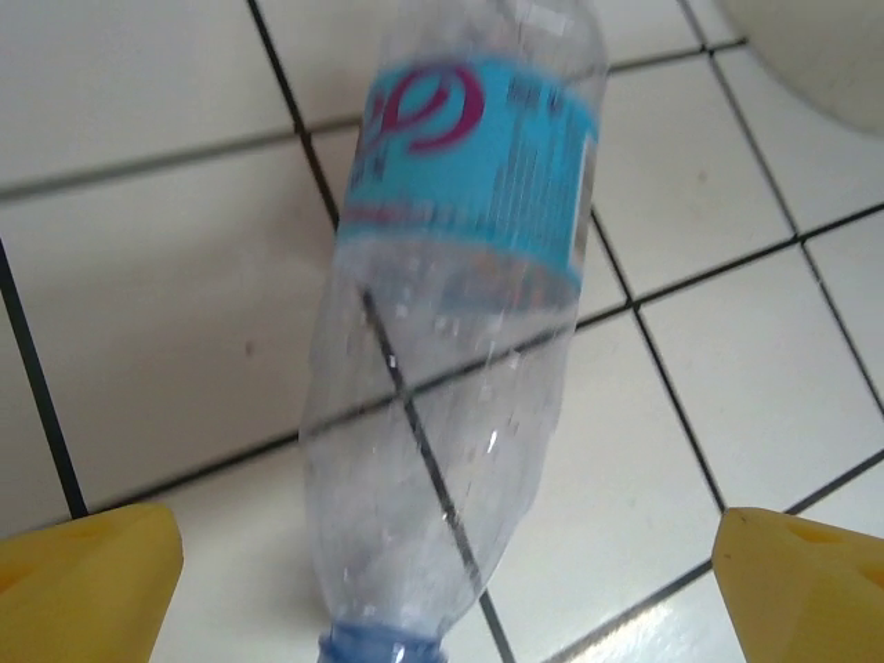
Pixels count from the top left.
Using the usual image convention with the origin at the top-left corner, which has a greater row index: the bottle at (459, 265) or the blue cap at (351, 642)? the blue cap
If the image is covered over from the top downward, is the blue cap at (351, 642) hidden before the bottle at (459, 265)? no
